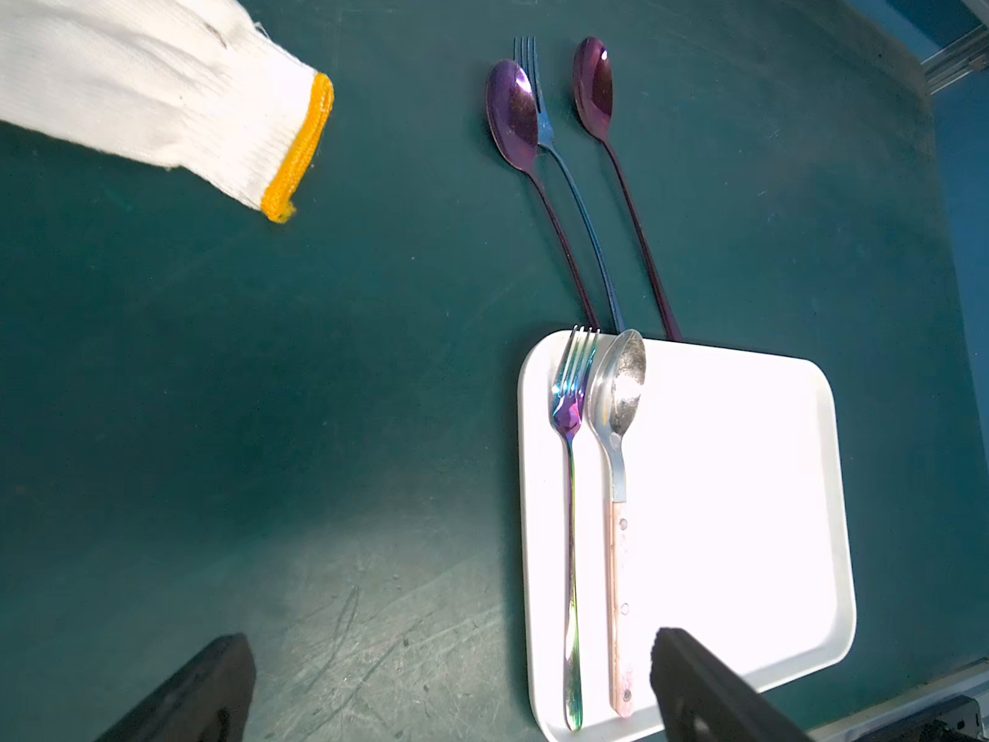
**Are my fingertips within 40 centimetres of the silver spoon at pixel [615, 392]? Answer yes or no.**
Yes

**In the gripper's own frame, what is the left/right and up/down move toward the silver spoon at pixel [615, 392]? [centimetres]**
9.4 right, 2.5 down

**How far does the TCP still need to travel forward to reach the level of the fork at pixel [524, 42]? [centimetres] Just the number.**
27.9

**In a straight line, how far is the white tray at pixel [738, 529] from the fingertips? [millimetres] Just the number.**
291

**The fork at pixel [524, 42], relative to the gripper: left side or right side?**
right

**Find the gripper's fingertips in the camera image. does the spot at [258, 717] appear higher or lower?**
Lower

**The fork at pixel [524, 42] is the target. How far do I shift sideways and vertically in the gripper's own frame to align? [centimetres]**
4.6 right, 15.5 up

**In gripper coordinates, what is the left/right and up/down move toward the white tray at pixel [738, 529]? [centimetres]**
20.4 right, 13.2 down

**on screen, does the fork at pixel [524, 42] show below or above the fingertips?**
Above

